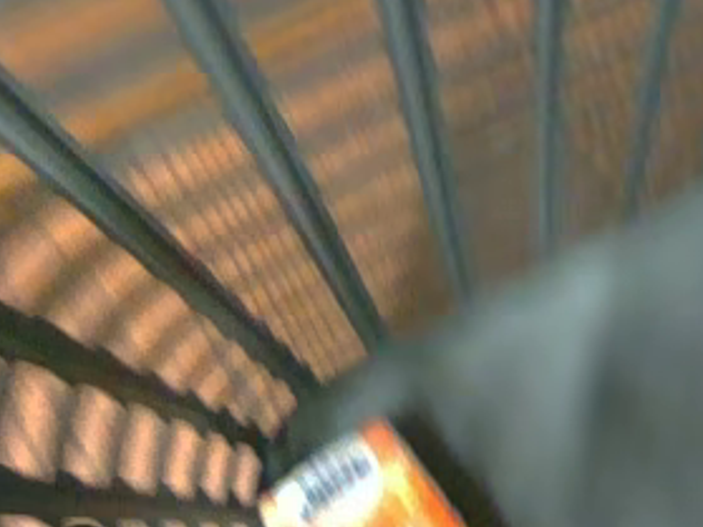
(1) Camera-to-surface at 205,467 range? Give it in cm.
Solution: 27.2 cm.
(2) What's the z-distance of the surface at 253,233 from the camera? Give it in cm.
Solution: 21.6 cm.
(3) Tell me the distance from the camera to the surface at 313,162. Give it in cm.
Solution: 20.2 cm.
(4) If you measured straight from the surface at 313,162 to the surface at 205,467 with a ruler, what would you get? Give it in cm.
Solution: 11.9 cm.
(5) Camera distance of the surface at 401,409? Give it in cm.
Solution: 32.0 cm.
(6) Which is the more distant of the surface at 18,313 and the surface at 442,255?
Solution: The surface at 442,255.
